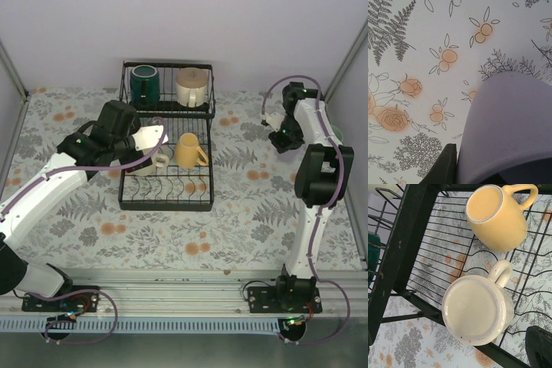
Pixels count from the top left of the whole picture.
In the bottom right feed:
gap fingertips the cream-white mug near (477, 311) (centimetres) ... 14.7
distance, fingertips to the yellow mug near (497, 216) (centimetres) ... 17.9
